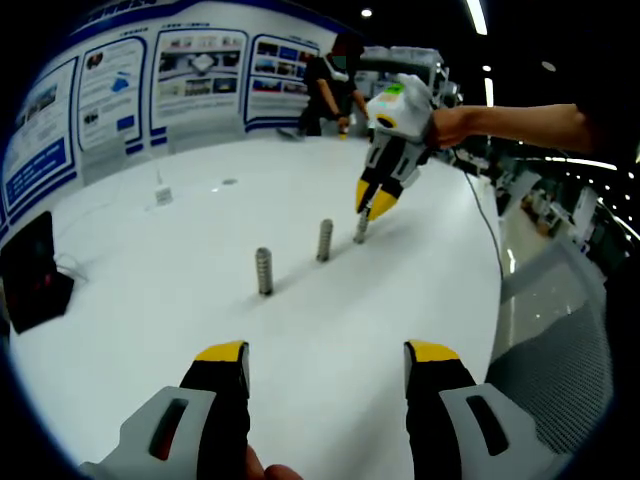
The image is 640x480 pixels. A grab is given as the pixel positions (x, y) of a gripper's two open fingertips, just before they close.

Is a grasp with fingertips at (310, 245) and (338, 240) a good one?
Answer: Yes

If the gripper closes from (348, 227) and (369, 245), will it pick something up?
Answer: No

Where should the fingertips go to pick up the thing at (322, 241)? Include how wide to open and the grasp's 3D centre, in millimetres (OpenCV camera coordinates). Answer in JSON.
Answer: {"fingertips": [[310, 244], [337, 240]], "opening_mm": 36, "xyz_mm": [1, -3, 265]}

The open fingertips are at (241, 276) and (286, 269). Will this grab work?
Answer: Yes

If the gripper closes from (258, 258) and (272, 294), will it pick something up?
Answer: Yes

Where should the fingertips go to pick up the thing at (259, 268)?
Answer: [[238, 277], [291, 271]]

